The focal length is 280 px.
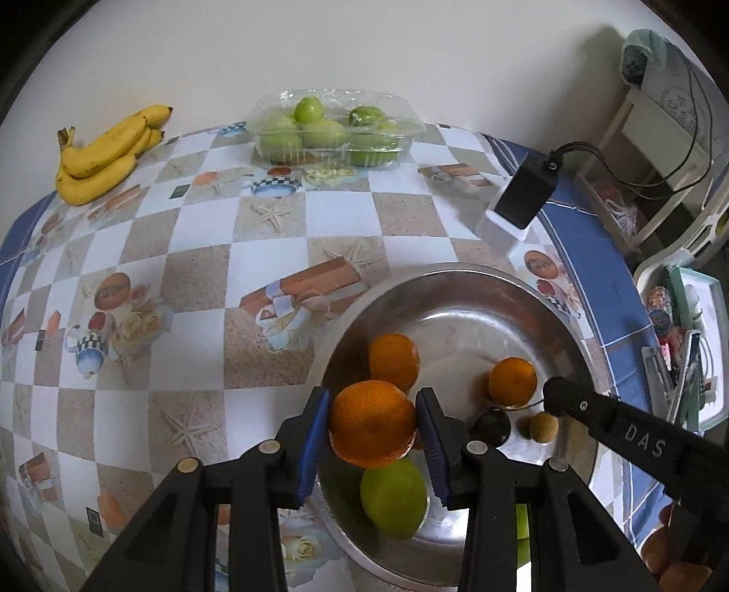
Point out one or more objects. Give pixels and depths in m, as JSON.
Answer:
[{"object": "orange", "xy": [372, 424], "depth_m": 0.102}, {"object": "steel bowl", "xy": [565, 328], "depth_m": 0.194}]

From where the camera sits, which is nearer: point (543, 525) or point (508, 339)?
point (543, 525)

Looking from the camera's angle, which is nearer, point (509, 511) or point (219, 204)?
point (509, 511)

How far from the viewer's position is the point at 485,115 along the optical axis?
35.2 centimetres

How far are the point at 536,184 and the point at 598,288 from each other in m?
0.19

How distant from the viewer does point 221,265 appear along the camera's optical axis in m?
0.20

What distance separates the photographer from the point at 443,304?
8.21 inches

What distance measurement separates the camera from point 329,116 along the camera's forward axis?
0.974 feet

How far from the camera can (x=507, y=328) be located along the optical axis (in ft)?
0.71

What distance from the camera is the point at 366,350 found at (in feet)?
0.60

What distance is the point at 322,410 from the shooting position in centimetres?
9.9

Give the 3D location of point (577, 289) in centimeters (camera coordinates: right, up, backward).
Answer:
(24.4, 3.6, -26.2)

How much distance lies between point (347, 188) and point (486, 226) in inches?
5.66

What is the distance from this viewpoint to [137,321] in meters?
0.17

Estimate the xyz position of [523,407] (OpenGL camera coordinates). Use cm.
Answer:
(12.3, -6.9, -19.3)

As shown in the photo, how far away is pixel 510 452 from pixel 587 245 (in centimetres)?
32.5

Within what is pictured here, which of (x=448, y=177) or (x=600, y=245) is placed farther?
(x=600, y=245)
